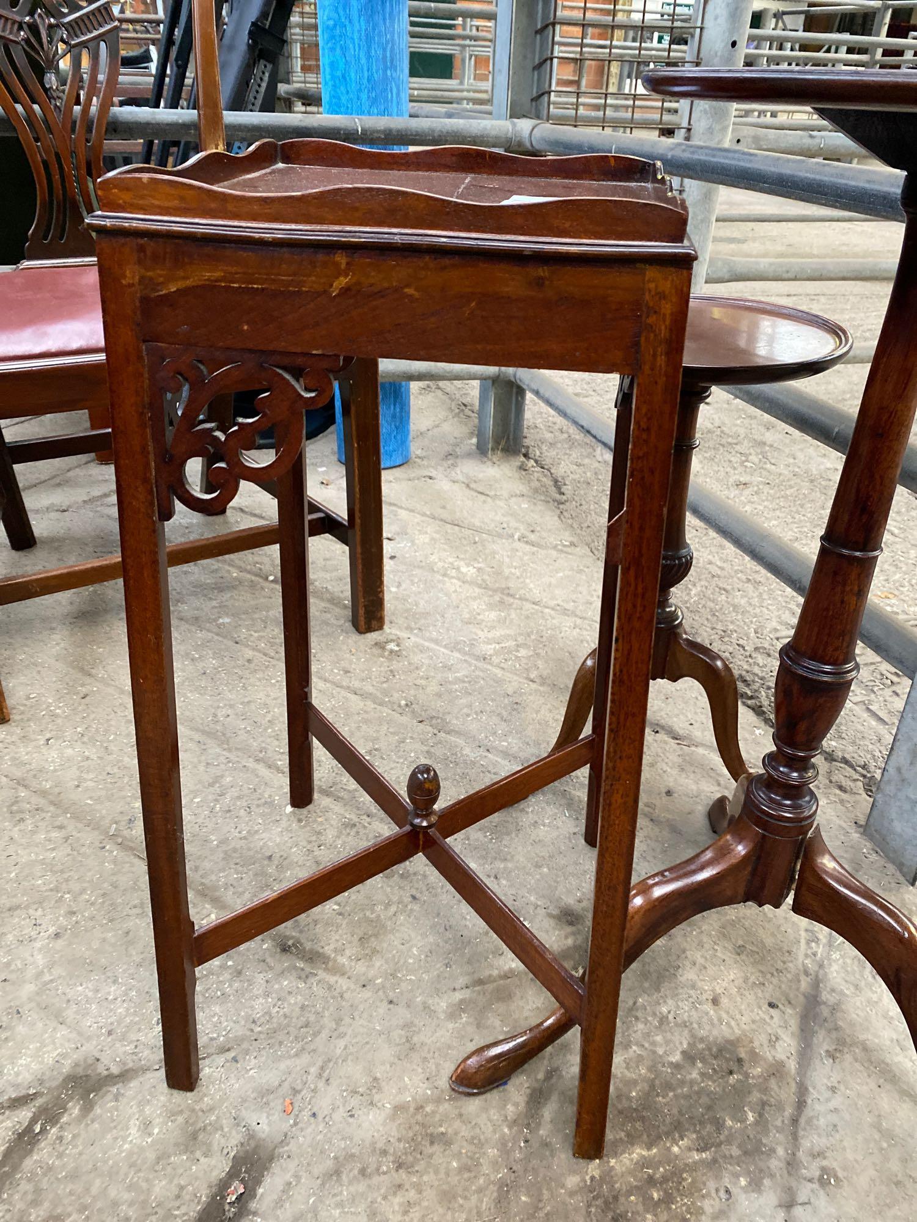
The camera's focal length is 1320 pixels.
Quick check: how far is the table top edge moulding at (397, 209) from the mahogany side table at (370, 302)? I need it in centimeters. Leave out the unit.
5.4
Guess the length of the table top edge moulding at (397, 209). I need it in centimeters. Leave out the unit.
30.9
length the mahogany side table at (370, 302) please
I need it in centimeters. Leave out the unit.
54.4
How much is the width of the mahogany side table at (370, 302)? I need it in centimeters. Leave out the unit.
29.4
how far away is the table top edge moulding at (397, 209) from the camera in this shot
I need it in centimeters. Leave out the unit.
70.1
